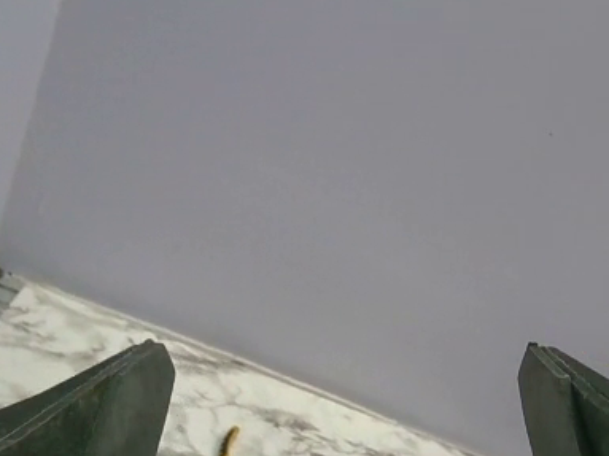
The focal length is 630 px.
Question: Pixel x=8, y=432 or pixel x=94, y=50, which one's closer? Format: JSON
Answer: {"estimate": "pixel x=8, y=432"}

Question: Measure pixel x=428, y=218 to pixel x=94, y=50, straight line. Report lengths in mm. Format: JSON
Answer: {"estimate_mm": 449}

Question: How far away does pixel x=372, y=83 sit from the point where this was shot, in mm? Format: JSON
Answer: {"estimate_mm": 753}

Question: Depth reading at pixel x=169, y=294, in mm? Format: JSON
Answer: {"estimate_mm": 895}

